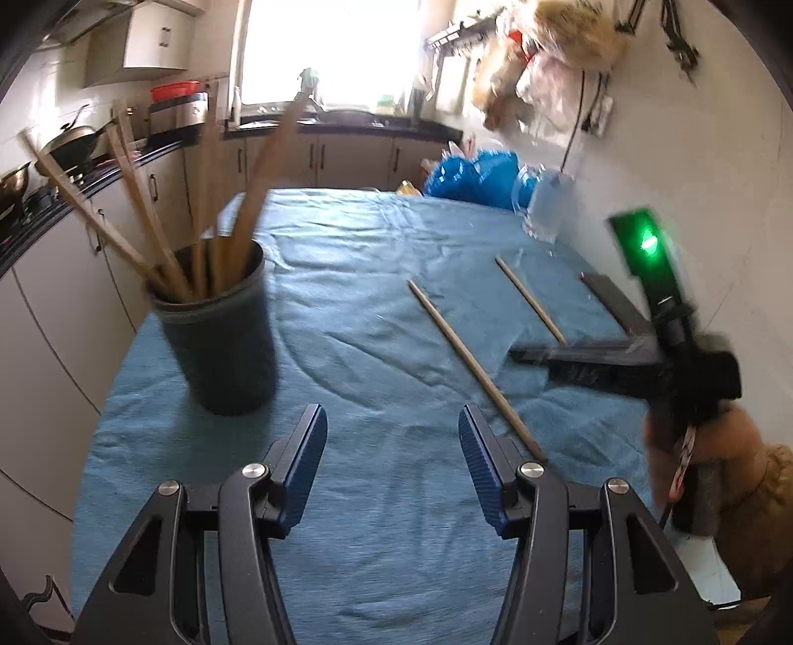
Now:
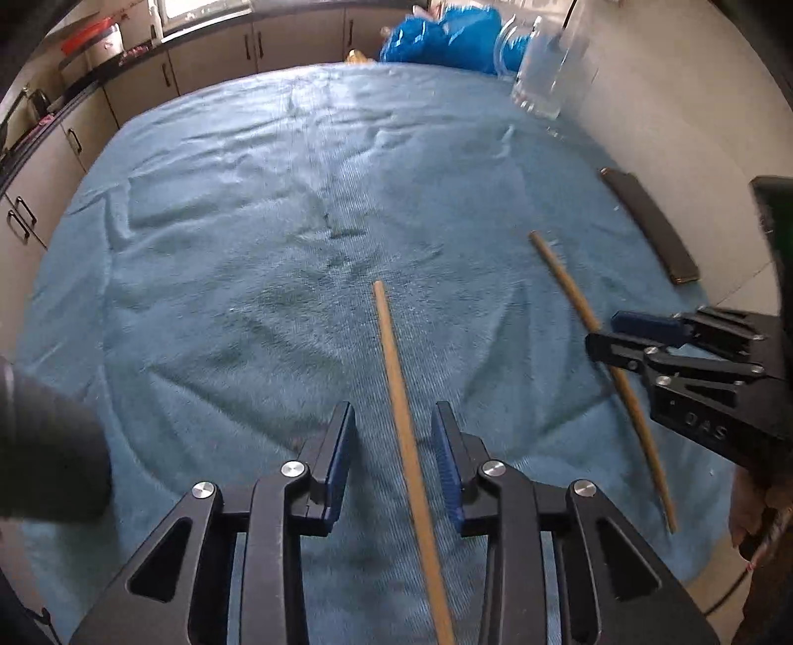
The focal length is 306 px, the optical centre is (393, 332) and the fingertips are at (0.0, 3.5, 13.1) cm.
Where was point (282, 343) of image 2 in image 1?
[410, 335]
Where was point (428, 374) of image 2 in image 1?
[481, 358]
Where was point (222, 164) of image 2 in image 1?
[351, 247]
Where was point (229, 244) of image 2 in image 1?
[369, 289]
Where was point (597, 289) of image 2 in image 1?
[572, 334]
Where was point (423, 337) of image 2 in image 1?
[478, 344]
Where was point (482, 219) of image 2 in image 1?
[506, 298]
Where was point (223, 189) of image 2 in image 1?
[356, 261]
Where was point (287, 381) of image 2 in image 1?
[414, 349]
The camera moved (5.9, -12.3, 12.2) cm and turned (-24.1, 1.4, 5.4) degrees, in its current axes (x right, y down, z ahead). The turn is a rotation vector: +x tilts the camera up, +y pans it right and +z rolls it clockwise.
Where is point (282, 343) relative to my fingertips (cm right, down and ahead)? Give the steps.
Same point in image 1: (410, 335)
Lens distortion: small
Without the rotation = (410, 335) rotated by (24.1, -1.4, -5.4) degrees = (397, 198)
Disparity in y = 198 - 343 = -145 px
Pixels from centre = 198 - 332 = -134 px
Depth = (focal length * move down - pixels from centre * move ahead) / disparity = (306 * (-12.3) - (-134) * 12.2) / (-145) = (-3763.8 - (-1634.8)) / (-145) = -2129 / (-145) = 14.7 cm
Right of the camera ≈ -5.6 cm
Down from the camera ≈ 0.6 cm
Offset = (right, down, depth) - fingertips = (-5.6, 0.6, 14.7) - (0.0, 3.5, 13.1) = (-5.6, -2.9, 1.6) cm
Between the fingers? no
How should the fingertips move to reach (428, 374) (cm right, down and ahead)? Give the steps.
Same point in image 1: (481, 358)
Lens distortion: small
Without the rotation = (481, 358) rotated by (24.1, -1.4, -5.4) degrees = (474, 217)
Disparity in y = 217 - 374 = -157 px
Pixels from centre = 217 - 332 = -115 px
Depth = (focal length * move down - pixels from centre * move ahead) / disparity = (306 * (-12.3) - (-115) * 12.2) / (-157) = (-3763.8 - (-1403)) / (-157) = -2360.8 / (-157) = 15.0 cm
Right of the camera = (x - centre x) * depth / focal length = (428 - 393) * 15.0 / 306 = 1.7 cm
Down from the camera = (y - centre y) * depth / focal length = (374 - 332) * 15.0 / 306 = 2.1 cm
Offset = (right, down, depth) - fingertips = (1.7, 2.1, 15.0) - (0.0, 3.5, 13.1) = (1.7, -1.4, 1.9) cm
Between the fingers? no
